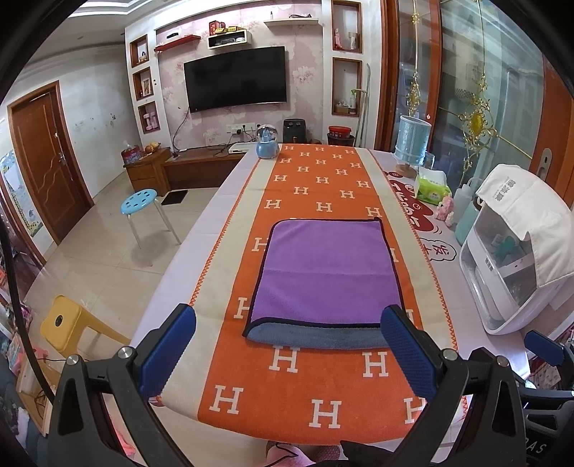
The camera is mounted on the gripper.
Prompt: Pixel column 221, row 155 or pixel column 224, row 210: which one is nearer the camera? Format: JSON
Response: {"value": "pixel column 224, row 210"}

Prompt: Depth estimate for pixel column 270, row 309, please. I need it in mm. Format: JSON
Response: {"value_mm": 387}

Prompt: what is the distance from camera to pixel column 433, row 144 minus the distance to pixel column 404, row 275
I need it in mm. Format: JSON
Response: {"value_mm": 377}

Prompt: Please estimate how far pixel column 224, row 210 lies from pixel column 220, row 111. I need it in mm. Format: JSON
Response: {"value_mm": 2056}

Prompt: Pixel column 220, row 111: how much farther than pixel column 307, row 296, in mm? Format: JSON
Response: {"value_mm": 1662}

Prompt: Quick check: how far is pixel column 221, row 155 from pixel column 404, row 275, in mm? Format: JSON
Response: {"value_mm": 2124}

